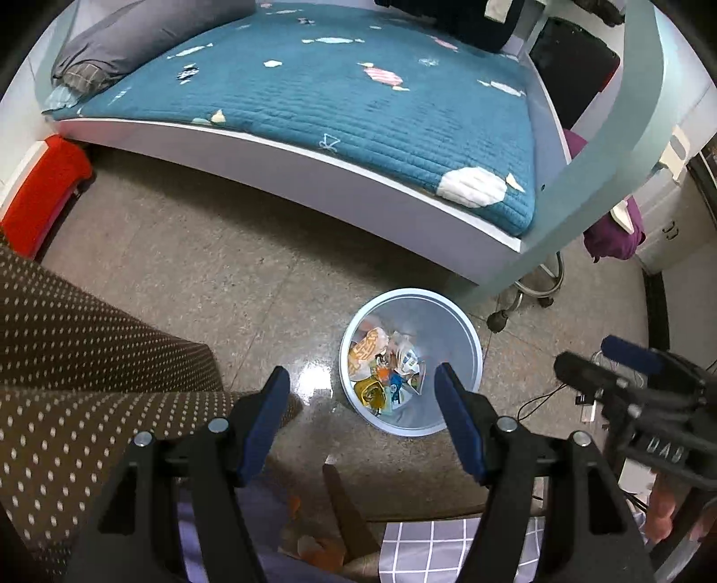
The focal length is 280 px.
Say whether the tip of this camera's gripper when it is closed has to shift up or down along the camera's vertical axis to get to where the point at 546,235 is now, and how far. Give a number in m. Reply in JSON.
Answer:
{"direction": "up", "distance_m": 0.118}

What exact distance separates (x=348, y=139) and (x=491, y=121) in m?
0.31

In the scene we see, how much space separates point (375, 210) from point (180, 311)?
23.33 inches

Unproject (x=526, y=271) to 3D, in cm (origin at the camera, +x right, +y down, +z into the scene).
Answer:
(25.5, -4.3, 36.9)

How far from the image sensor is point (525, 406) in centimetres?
68.4

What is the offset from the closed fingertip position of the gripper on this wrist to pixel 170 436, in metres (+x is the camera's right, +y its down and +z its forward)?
(-0.149, 0.072, 0.027)

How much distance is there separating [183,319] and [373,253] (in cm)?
56.8

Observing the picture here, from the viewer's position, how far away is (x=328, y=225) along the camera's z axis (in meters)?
0.78

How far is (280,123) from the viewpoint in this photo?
1.148ft

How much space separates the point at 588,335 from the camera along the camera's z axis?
803 millimetres

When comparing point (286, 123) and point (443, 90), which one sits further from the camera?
point (443, 90)

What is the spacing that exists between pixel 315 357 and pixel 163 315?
1.493 feet

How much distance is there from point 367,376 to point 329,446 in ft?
0.66

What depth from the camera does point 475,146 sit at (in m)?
0.36

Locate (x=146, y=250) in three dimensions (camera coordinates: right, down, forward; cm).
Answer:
(-69.0, -15.9, 68.0)

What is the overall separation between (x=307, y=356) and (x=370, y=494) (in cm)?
39.1

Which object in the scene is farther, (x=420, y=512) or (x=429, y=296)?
(x=420, y=512)

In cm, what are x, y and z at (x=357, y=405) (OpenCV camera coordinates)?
(-0.5, 15.8, 39.1)

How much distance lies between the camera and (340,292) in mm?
722

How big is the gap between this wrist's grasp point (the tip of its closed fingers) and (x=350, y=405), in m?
0.55

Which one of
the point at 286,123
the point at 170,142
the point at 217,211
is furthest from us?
the point at 217,211

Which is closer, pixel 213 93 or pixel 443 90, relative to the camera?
pixel 213 93

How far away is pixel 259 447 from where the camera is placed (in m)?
0.07

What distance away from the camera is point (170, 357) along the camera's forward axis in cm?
34.9

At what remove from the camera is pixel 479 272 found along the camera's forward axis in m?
0.44

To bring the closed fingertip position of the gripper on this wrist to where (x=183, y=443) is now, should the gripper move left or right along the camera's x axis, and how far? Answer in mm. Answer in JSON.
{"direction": "left", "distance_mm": 56}

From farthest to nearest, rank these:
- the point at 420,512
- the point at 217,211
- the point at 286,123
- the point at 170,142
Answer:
the point at 217,211
the point at 420,512
the point at 170,142
the point at 286,123
